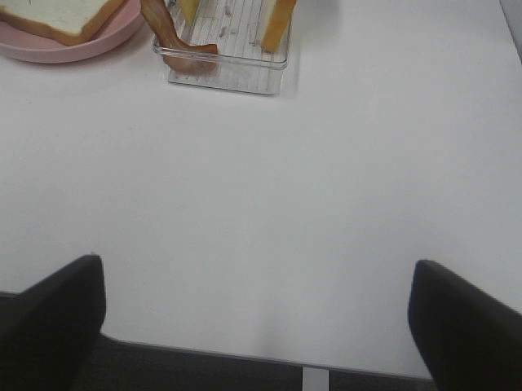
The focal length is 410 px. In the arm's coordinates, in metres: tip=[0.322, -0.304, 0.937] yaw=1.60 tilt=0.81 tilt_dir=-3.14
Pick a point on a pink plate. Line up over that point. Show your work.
Pink plate: at (20, 45)
Going straight down, the gripper lands at: (248, 339)
Offset right in the image ~ -0.242 m
Offset up in the image ~ 0.294 m
Image right, in the arm's axes = (cos(yaw), sin(yaw)) = (cos(1.60), sin(1.60)) = (-0.029, 1.000)
Image up, in the arm's axes = (-sin(yaw), cos(yaw)) = (-1.000, -0.029)
Move = offset right * image right + offset up * image up = -0.242 * (-0.029, 1.000) + 0.294 * (-1.000, -0.029) = (-0.287, -0.251) m
New position = tip + move = (0.322, -0.304) + (-0.287, -0.251) = (0.035, -0.555) m
Distance to move = sqrt((-0.287)**2 + (-0.251)**2) = 0.381 m
Lined up before the move (within 0.02 m)? 0.381 >= 0.02, so no
